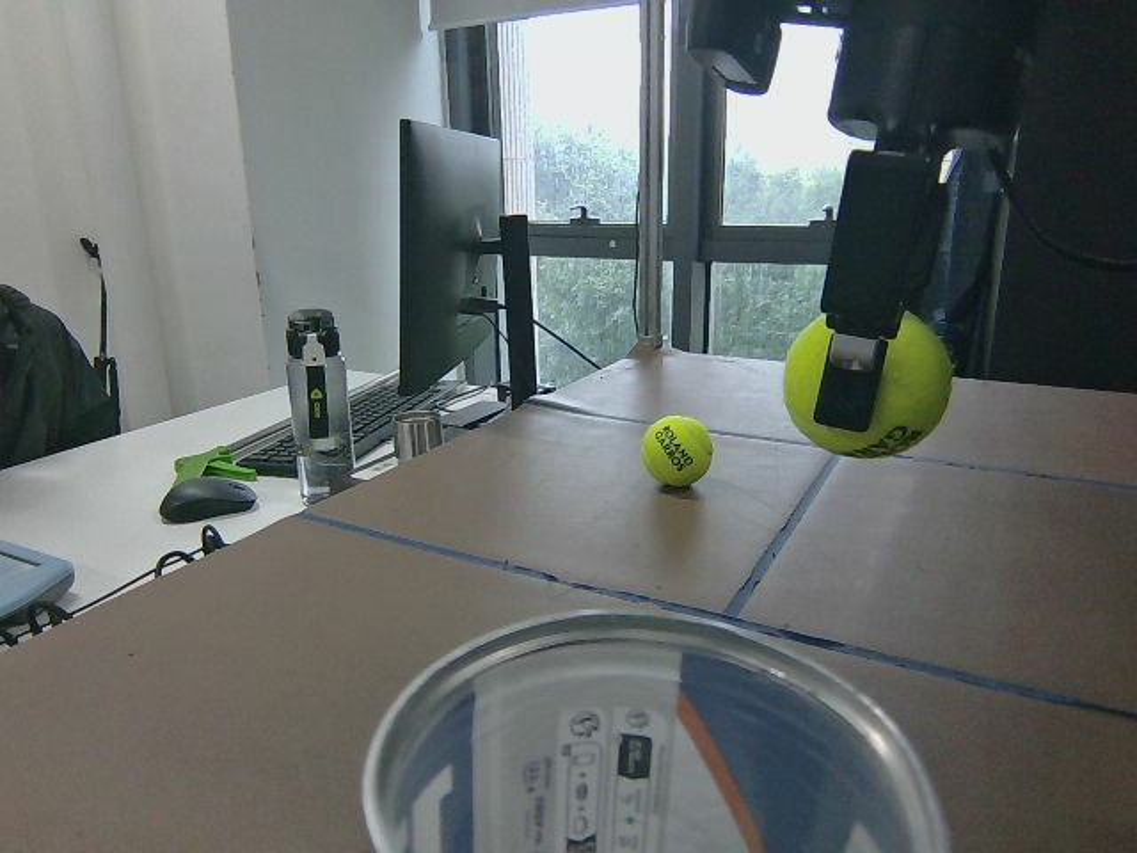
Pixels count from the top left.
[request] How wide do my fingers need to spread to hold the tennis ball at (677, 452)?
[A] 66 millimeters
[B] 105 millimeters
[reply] [A]
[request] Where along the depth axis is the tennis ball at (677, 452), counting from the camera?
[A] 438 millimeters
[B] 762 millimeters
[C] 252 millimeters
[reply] [B]
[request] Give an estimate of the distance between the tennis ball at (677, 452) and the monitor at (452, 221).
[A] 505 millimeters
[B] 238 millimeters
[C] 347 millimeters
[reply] [A]
